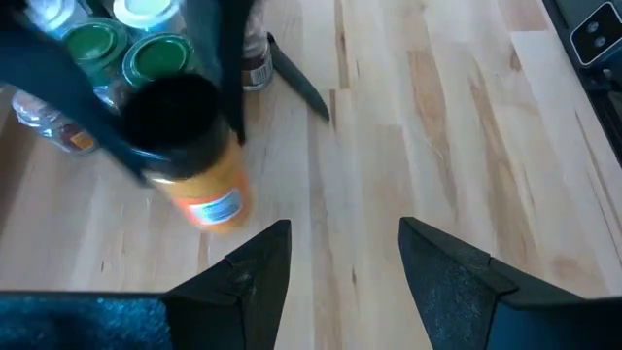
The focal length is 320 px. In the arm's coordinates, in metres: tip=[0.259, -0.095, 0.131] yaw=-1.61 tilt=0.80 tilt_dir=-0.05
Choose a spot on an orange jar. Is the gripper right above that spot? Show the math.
Orange jar: pixel (180, 136)
Going straight down, the gripper lands at: (325, 284)
Error right in the picture ~ -0.064 m
Error up in the picture ~ 0.040 m
Picture right, in the arm's axes = (cos(yaw), sin(yaw)) = (cos(-1.61), sin(-1.61)) = (-0.039, -0.999)
Picture up, in the arm's axes = (-sin(yaw), cos(yaw)) = (0.999, -0.039)
Move = error right * picture right + error up * picture up = -0.064 * (-0.039, -0.999) + 0.040 * (0.999, -0.039) = (0.042, 0.062) m
Target = tip + move = (0.259, -0.095) + (0.042, 0.062) = (0.301, -0.033) m
Distance to move = sqrt(0.042**2 + 0.062**2) = 0.075 m
Lined up (within 0.02 m)? 0.075 >= 0.02, so no
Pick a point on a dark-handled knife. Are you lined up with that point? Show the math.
Dark-handled knife: pixel (286, 67)
Going straight down, the gripper lands at: (325, 284)
Error right in the picture ~ -0.036 m
Error up in the picture ~ 0.199 m
Picture right, in the arm's axes = (cos(yaw), sin(yaw)) = (cos(-1.61), sin(-1.61)) = (-0.039, -0.999)
Picture up, in the arm's axes = (-sin(yaw), cos(yaw)) = (0.999, -0.039)
Move = error right * picture right + error up * picture up = -0.036 * (-0.039, -0.999) + 0.199 * (0.999, -0.039) = (0.200, 0.028) m
Target = tip + move = (0.259, -0.095) + (0.200, 0.028) = (0.459, -0.067) m
Distance to move = sqrt(0.200**2 + 0.028**2) = 0.202 m
Lined up (within 0.02 m)? 0.202 >= 0.02, so no
